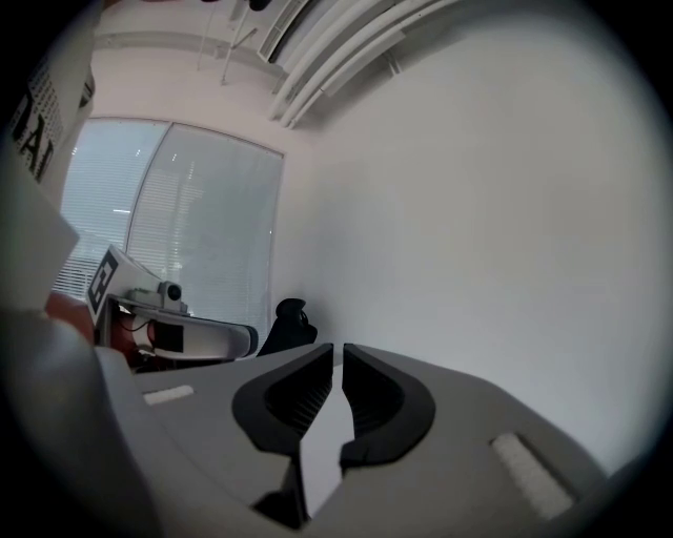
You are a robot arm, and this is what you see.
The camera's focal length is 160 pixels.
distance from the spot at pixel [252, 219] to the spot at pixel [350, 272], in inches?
That's roughly 36.1 in.
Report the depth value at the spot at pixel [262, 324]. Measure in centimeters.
About 121.7 cm from the camera.
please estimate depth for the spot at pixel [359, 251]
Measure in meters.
It's 0.918 m away.
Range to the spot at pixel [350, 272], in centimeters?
Around 96.1 cm.
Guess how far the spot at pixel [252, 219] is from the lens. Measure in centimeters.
Maybe 118.8 cm.
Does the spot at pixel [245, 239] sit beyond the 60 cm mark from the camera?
yes
